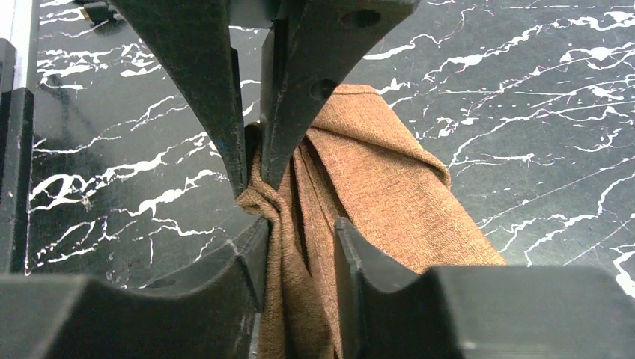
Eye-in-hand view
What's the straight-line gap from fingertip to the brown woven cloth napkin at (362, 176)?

Approx. 2.5 in.

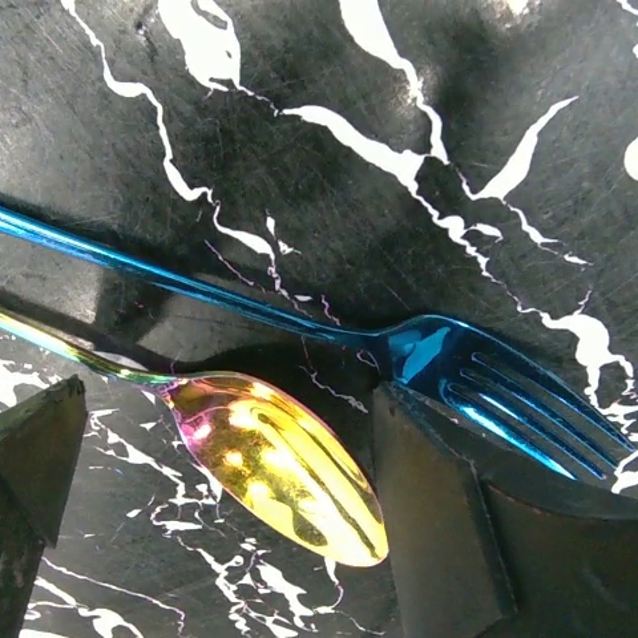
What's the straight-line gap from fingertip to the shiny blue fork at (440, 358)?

Approx. 2.2 in.

